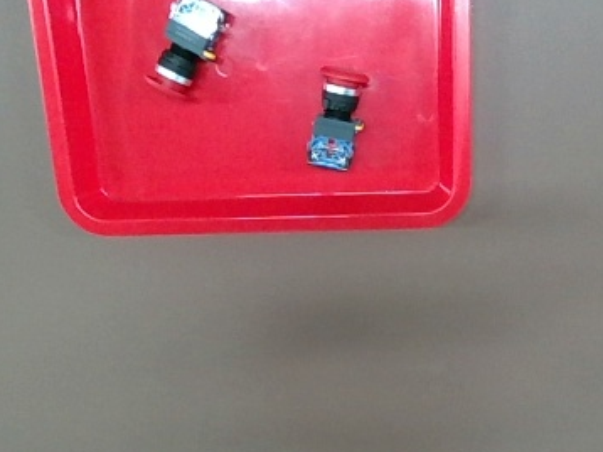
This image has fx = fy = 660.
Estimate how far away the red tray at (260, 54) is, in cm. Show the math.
True span ~ 33.3 cm
Endpoints: (38, 58), (469, 51)
Span in the image = sqrt((469 - 38)**2 + (58 - 51)**2) = 431 px
Distance = focal length * true span / span in the image = 660 * 33.3 / 431 = 51.0 cm
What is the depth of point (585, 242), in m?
0.572
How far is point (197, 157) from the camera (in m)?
0.547
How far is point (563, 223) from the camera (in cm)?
56.7
